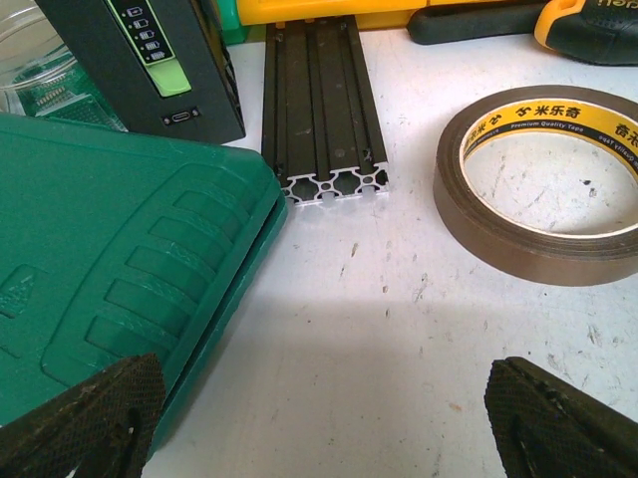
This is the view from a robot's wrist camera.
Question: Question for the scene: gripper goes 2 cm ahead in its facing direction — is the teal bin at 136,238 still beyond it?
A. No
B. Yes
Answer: B.

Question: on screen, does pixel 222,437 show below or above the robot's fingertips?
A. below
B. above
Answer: A.

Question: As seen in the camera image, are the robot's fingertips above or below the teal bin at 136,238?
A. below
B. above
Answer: A.

